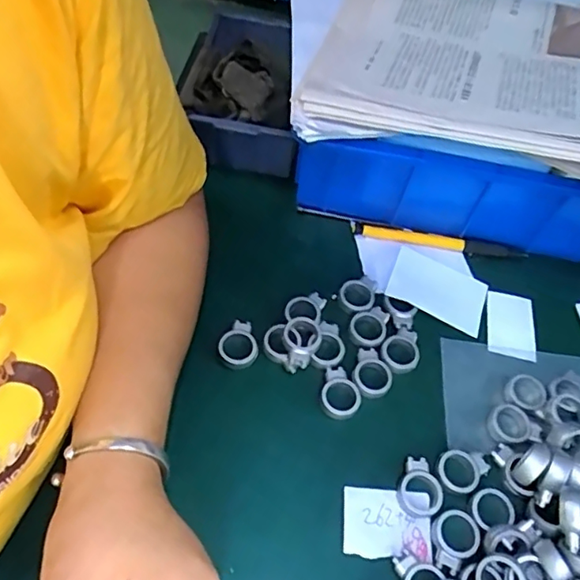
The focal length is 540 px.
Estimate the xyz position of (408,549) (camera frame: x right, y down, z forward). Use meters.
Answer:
(0.068, 0.149, 0.311)

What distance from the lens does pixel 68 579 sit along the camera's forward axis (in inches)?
7.96

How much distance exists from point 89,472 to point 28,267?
0.09 metres

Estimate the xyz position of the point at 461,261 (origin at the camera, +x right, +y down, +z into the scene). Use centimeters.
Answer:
(13.7, -2.3, 43.1)

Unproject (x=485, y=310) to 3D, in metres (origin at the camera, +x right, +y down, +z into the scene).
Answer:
(0.147, 0.015, 0.406)

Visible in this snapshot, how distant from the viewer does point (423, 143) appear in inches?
14.46

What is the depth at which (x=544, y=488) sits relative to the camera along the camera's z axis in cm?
31.6

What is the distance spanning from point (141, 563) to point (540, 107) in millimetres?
359

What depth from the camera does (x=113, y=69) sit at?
0.738 feet

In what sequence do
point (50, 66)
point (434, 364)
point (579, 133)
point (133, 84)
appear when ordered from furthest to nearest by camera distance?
point (434, 364) > point (579, 133) > point (133, 84) > point (50, 66)

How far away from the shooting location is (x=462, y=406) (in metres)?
0.37

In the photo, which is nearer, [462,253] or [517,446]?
[517,446]

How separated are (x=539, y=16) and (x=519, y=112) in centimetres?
16.1

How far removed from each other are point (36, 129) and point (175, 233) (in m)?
0.14

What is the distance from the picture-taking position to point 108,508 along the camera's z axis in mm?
217

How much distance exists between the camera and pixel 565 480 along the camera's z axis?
1.017 feet

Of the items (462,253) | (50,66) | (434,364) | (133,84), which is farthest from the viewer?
(462,253)

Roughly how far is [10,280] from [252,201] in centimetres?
26.0

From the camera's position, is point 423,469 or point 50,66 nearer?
point 50,66

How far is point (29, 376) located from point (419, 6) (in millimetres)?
427

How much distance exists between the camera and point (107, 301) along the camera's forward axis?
284 mm

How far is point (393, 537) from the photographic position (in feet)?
1.03
